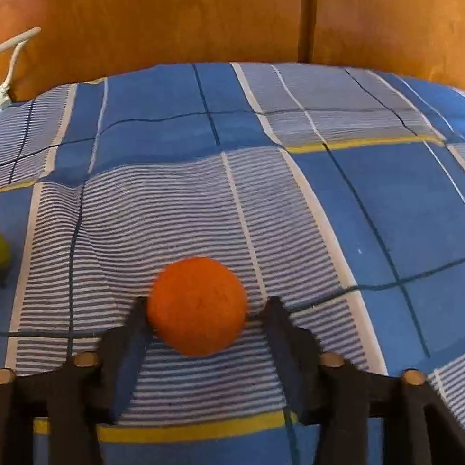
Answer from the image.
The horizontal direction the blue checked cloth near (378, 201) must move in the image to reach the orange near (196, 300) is left.
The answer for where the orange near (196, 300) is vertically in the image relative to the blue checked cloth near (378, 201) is down.
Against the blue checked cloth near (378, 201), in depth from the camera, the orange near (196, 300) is closer.
